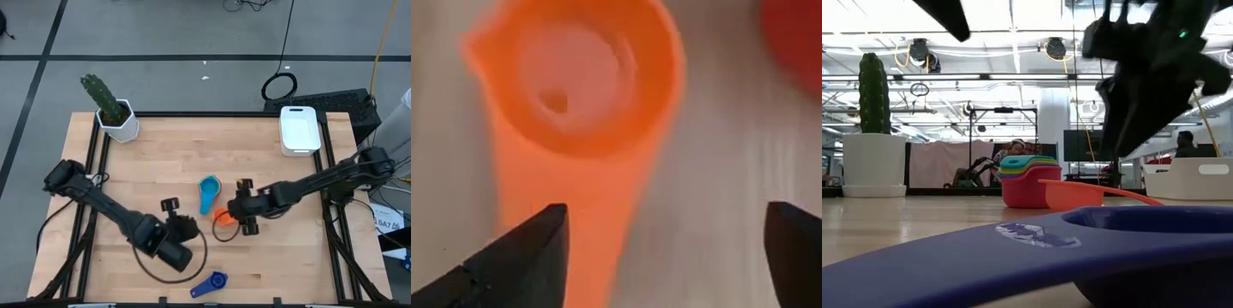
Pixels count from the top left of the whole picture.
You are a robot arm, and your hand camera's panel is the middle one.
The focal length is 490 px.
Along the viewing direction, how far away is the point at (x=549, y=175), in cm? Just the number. 14.2
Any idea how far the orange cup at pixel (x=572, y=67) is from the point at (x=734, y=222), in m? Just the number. 0.081
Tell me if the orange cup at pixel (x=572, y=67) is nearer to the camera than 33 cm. yes
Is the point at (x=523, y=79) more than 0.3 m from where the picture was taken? no
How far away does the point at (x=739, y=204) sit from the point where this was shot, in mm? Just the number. 181
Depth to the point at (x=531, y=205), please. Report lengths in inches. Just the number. 5.6
